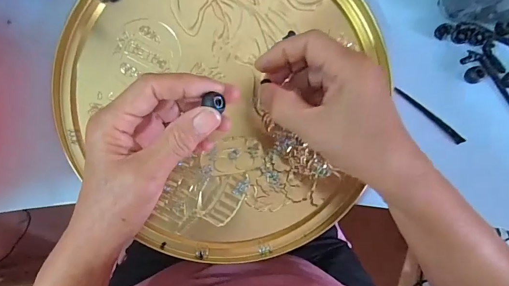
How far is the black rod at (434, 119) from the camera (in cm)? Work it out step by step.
Endpoints: (395, 87), (462, 143)
Physical size: about 8.4 cm
Size in pixels = sqrt((462 - 395)^2 + (143 - 87)^2) = 87 px
Focal length: about 350 px
Depth = focal length * physical size / size in pixels = 350 * 8.4 / 87 = 33.8 cm
